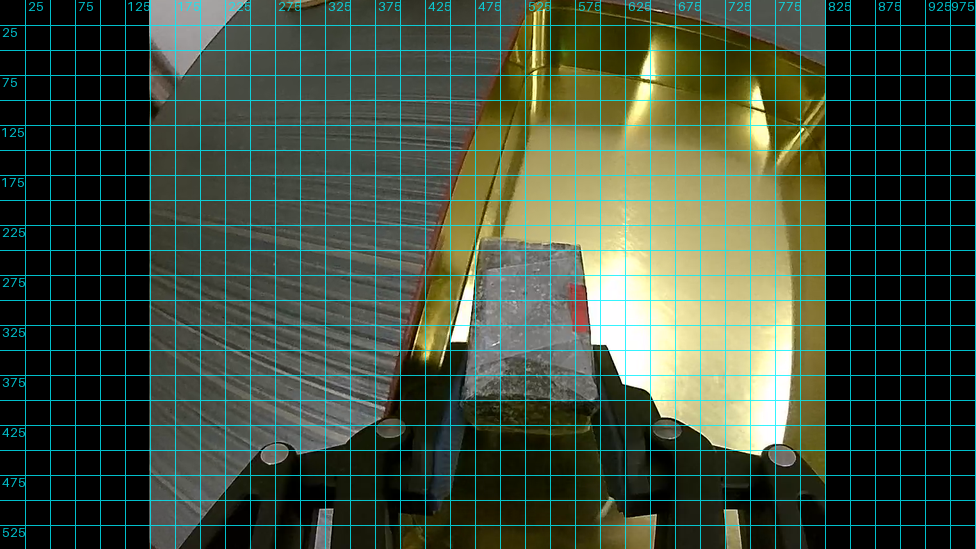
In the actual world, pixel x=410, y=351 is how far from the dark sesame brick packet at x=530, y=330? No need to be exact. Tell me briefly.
I'd say 3cm.
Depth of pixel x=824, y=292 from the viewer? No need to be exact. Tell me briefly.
I'd say 13cm.
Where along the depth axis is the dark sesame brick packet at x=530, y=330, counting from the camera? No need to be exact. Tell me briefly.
10cm or so.
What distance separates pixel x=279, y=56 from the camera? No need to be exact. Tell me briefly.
24cm from the camera.
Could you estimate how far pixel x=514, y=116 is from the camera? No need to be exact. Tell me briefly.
Depth: 18cm.
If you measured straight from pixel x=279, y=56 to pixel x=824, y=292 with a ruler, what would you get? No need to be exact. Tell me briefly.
Just about 37cm.
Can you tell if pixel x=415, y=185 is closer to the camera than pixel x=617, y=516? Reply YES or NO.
NO
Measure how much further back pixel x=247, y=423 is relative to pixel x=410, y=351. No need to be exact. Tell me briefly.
4cm behind.
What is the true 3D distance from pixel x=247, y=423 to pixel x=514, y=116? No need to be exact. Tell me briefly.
About 19cm.
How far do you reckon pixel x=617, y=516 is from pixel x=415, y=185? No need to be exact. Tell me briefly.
I get 16cm.
